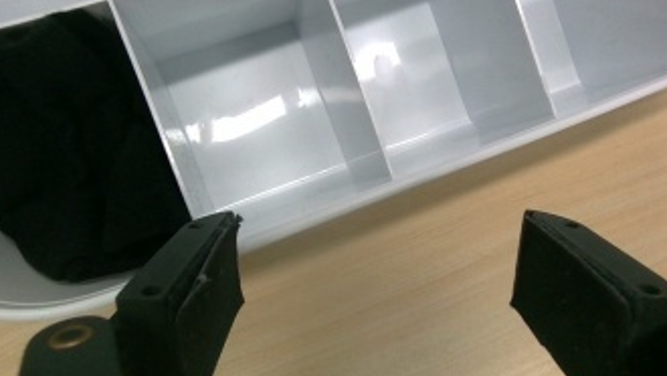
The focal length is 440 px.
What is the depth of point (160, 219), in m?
0.12
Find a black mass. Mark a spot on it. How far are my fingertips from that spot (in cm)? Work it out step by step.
Where the fingertips would meet: pixel (373, 241), depth ≈ 11.4 cm
Black mass: pixel (39, 152), depth ≈ 12.6 cm
Ahead = object depth - fingertip depth = 12.6 - 11.4 = 1.2 cm
Right of the fingertips ≈ -9.5 cm
Down from the fingertips ≈ -2.5 cm
Straight-line distance = sqrt(ahead^2 + right^2 + down^2) = sqrt(1.2^2 + (-9.5)^2 + (-2.5)^2) = 9.9 cm
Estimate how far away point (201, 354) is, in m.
0.07
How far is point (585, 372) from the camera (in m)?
0.08
